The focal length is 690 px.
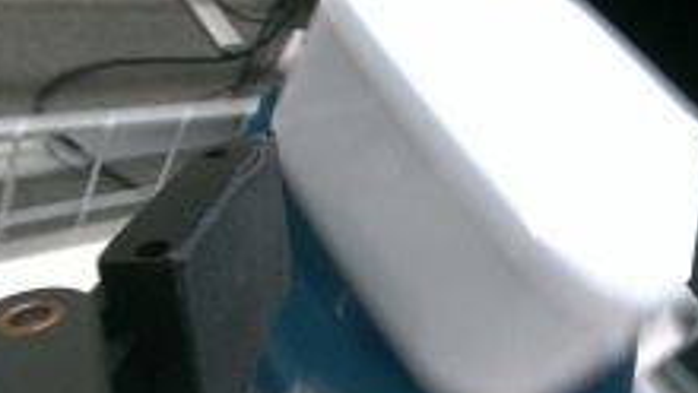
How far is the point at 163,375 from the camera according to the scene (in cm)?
8.3

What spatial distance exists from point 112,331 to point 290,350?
3.62 inches

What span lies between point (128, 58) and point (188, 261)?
1.81m

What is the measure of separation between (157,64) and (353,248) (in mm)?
1703

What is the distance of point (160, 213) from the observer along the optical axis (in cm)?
8.9

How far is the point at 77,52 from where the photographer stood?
5.626 feet

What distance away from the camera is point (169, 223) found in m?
0.09

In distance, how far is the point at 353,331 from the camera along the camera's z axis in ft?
0.61

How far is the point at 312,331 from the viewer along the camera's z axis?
178 mm

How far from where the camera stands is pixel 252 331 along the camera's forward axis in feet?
0.33

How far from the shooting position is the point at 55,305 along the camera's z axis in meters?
0.08

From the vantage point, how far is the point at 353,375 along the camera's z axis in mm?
174

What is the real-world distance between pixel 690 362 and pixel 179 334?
72.6 centimetres

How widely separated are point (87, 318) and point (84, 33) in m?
1.85

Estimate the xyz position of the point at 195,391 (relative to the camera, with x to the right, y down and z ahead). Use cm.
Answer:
(-1.7, 2.3, 8.3)

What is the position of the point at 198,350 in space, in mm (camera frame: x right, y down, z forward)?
(-17, 18, 82)

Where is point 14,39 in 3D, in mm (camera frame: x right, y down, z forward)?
(-742, -353, 1667)

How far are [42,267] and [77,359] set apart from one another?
180mm
